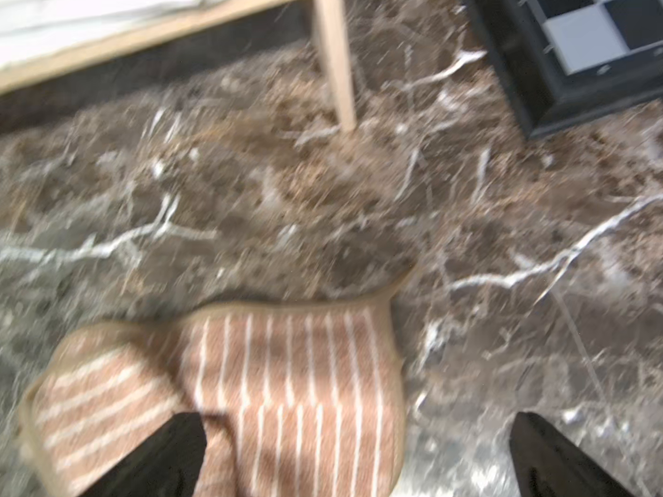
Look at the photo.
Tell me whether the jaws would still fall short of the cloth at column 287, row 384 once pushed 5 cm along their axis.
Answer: yes
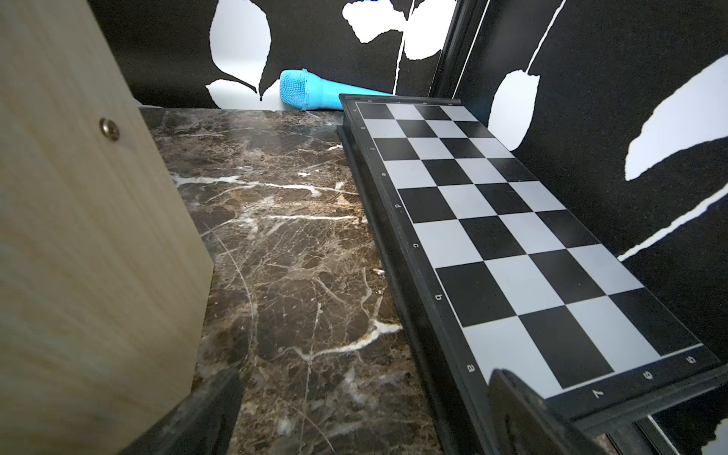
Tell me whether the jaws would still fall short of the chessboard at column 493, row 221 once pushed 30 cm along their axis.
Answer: no
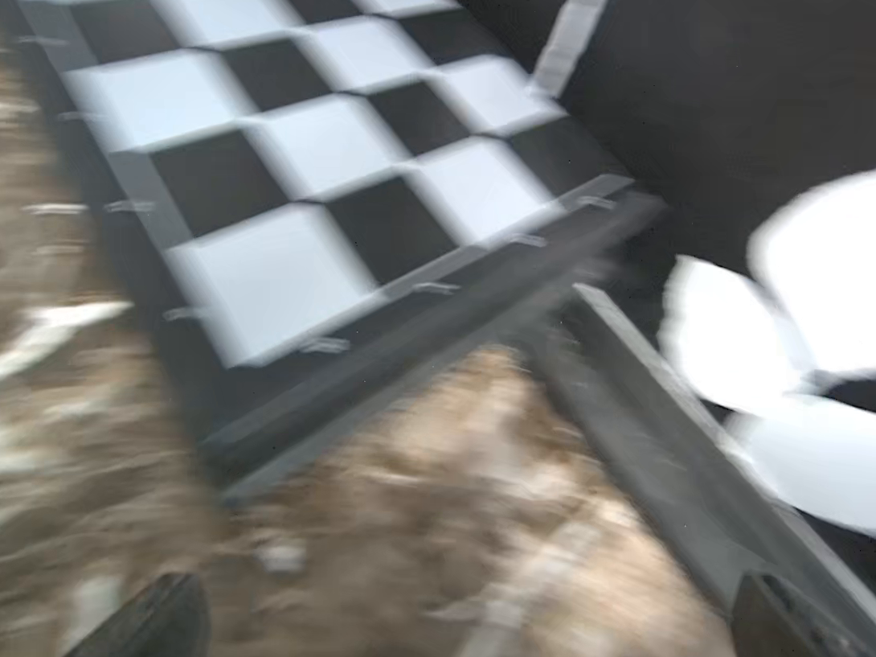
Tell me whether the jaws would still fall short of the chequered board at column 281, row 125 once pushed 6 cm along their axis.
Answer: yes
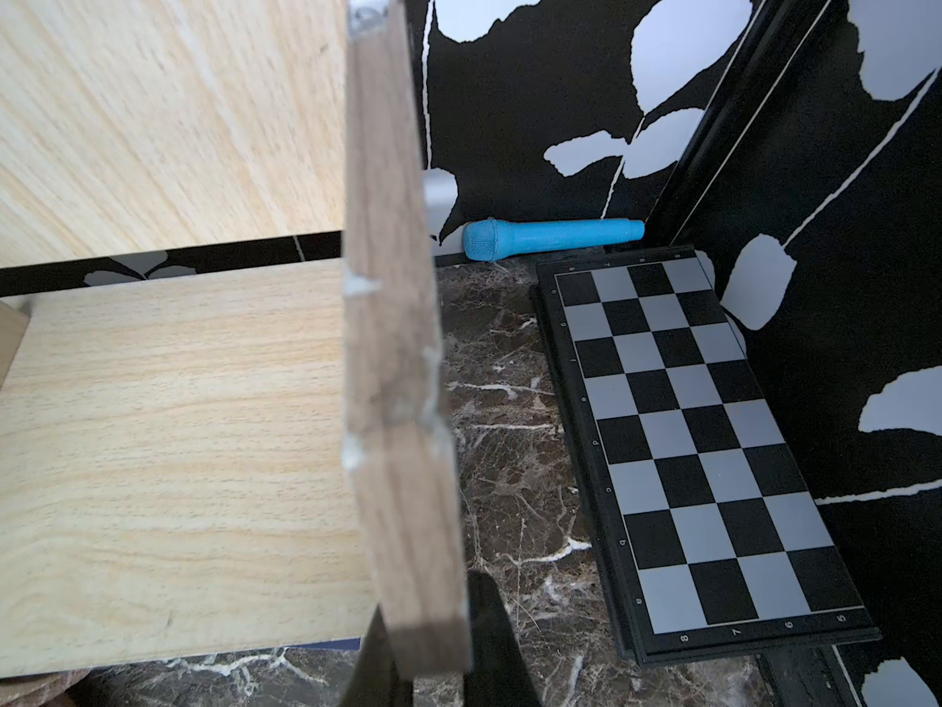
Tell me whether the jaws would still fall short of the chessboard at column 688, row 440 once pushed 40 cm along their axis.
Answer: no
